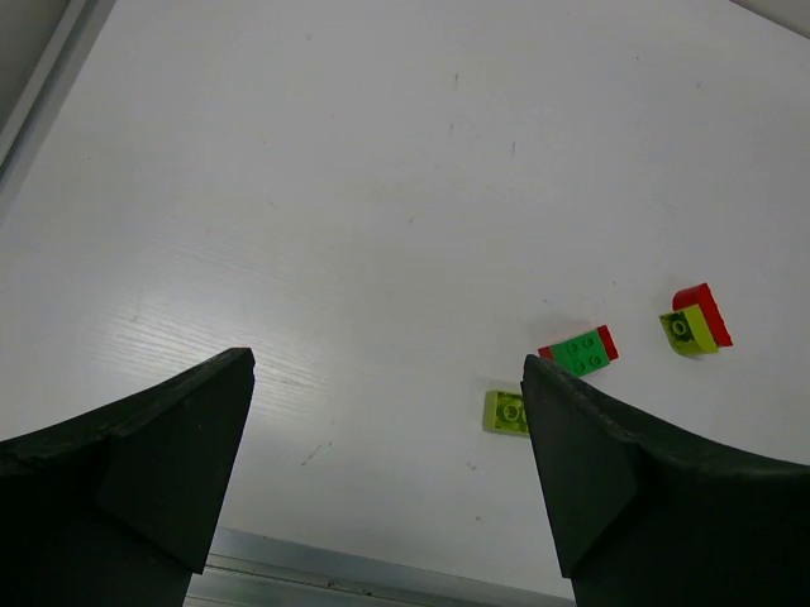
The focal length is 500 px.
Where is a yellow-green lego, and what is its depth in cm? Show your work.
Location: (687, 331)
Endpoints: (679, 312), (698, 354)
Apparent size = √((698 - 679)² + (354 - 312)²) = 46 px
Real size ≈ 4.3 cm
Depth = focal length × real size / apparent size = 500 × 4.3 / 46 = 46.7 cm
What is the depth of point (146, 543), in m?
0.091
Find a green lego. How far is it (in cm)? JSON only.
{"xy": [580, 354], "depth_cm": 40.3}
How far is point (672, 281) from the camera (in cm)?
48.9
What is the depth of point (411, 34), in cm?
47.4
